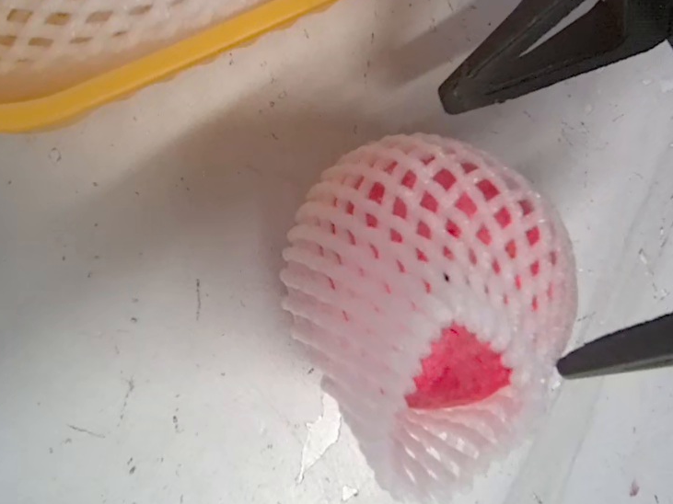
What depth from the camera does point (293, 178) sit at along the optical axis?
0.749 ft

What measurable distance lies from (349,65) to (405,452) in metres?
0.133

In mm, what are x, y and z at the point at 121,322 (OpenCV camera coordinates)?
(-75, 22, 207)

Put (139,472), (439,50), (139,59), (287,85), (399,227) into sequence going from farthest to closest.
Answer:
(439,50)
(287,85)
(139,472)
(399,227)
(139,59)

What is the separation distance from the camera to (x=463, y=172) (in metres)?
0.184

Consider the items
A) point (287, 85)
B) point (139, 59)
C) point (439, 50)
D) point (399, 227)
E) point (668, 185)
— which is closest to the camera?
point (139, 59)

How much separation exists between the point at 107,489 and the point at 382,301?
0.112m

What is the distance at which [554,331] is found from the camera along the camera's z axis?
18.4 cm

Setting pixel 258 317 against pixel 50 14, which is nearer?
pixel 50 14

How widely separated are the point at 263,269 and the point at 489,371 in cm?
8.6

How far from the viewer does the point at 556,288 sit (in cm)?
18.3

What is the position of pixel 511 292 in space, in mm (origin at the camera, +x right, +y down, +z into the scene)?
(46, 10, 175)

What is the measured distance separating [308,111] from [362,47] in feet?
0.107

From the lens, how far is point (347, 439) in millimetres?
234

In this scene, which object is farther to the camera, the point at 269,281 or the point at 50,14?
the point at 269,281

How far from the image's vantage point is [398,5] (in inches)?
9.60

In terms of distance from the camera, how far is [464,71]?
0.660ft

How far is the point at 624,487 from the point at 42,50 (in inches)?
10.55

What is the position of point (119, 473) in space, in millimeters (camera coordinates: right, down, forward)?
(-74, 70, 206)

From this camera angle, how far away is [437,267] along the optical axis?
0.568 ft

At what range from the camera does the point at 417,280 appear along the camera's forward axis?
173mm

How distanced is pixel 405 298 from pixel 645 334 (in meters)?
0.059

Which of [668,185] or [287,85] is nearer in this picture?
[287,85]
